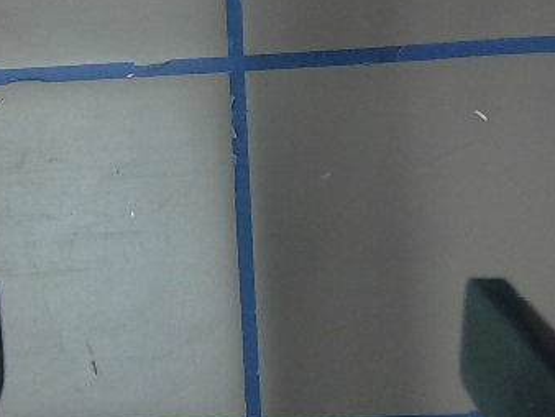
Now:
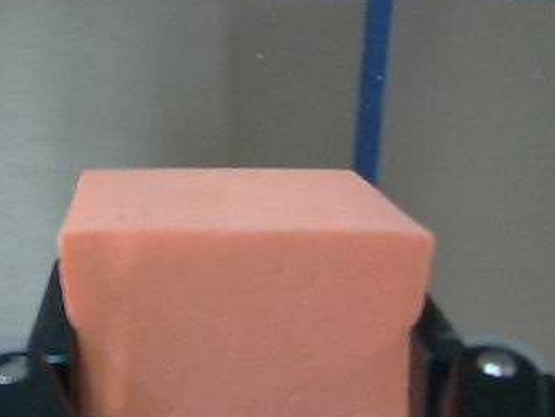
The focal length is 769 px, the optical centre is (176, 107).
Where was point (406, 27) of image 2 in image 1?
out of view
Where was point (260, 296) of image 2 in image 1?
out of view
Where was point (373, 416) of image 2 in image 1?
out of view
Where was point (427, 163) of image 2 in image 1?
out of view
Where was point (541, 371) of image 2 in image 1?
on the gripper
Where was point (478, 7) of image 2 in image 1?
out of view
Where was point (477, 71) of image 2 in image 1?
out of view
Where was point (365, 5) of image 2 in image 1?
out of view
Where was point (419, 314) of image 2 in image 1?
on the gripper
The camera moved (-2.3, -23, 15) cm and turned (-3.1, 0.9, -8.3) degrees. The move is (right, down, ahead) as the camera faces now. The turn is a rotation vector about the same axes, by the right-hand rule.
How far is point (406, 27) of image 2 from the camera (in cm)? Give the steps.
Match in image 1: out of view, so can't triangulate
Depth: about 28.5 cm
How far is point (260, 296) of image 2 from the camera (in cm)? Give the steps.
Match in image 1: out of view, so can't triangulate
Depth: about 12.3 cm
